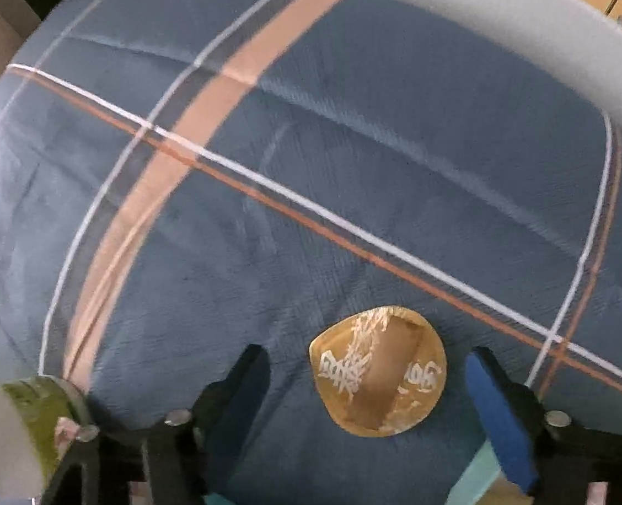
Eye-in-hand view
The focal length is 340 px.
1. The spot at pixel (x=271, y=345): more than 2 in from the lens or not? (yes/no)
yes
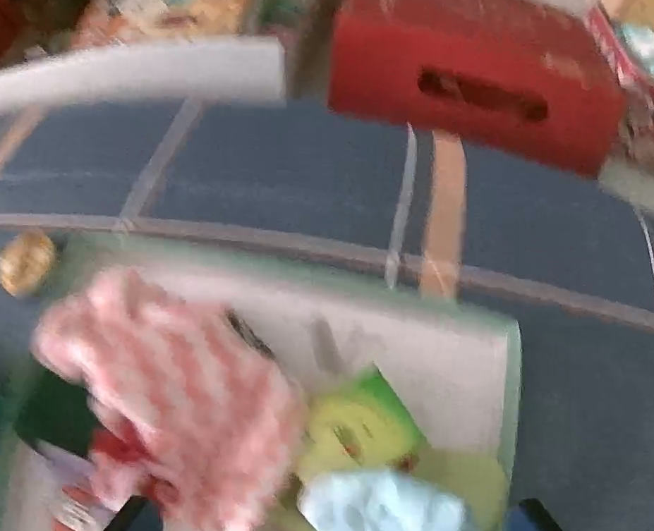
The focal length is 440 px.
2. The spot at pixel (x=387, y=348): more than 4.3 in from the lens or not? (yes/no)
yes
